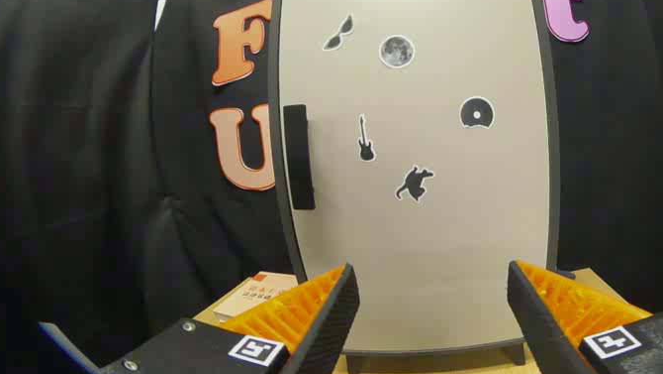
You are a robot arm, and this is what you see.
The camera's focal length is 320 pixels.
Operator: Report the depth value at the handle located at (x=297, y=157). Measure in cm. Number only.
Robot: 39.8
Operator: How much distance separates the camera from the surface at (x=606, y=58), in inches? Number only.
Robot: 25.7
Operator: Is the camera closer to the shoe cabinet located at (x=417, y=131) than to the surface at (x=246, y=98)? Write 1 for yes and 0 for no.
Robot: 1
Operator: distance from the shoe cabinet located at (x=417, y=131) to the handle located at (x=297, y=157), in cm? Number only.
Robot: 15.4
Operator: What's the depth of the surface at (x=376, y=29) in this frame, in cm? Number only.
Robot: 36.8
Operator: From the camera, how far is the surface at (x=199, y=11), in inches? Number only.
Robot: 44.4
